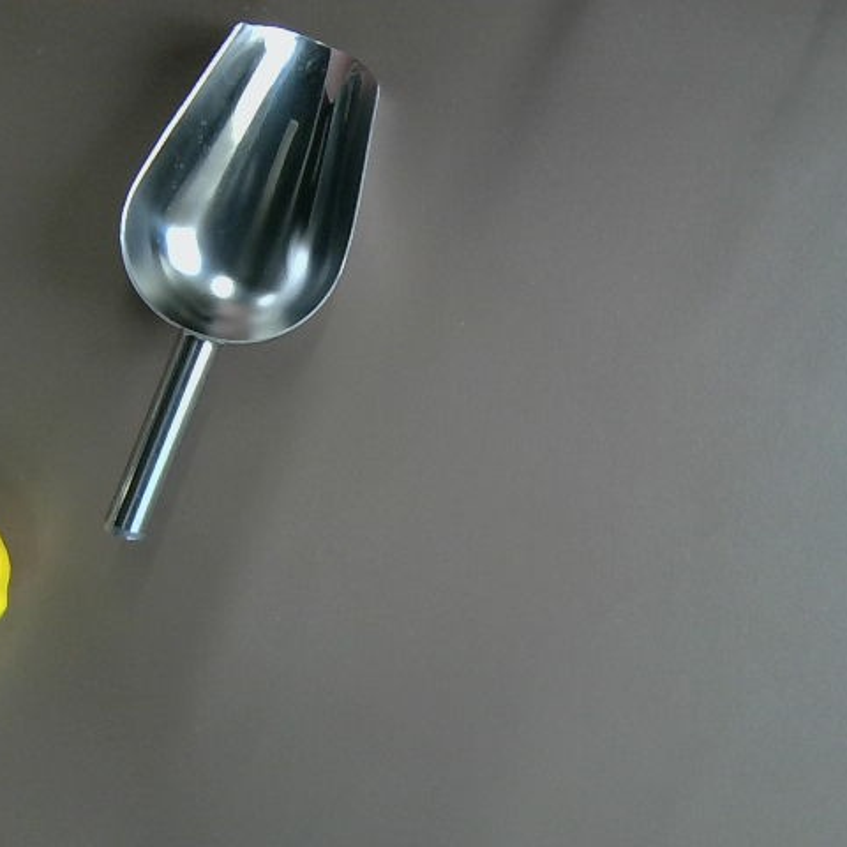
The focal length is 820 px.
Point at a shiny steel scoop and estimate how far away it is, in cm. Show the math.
Location: (242, 203)
Edges: (122, 226), (288, 330)
Size in pixels = √((288 − 122)² + (330 − 226)²) = 196 px
True size ≈ 8.4 cm
Distance from the camera = focal length × true size / size in pixels = 820 × 8.4 / 196 = 35.1 cm
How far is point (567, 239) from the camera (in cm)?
39.5
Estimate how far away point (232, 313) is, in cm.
36.7
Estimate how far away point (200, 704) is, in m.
0.431
